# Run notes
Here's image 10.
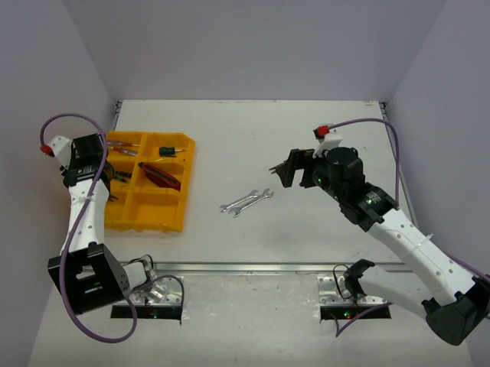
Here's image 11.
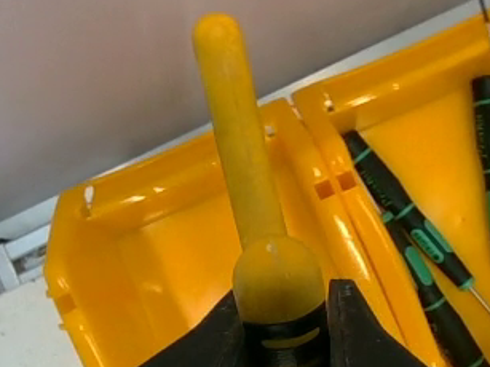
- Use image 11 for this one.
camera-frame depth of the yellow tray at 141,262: 32.3 cm.
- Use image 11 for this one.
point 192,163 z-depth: 29.4 cm.
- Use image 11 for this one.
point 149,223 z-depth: 32.4 cm.
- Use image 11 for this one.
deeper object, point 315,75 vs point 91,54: Point 315,75.
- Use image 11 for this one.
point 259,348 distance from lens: 11.5 cm.
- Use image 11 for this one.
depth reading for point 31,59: 22.8 cm.
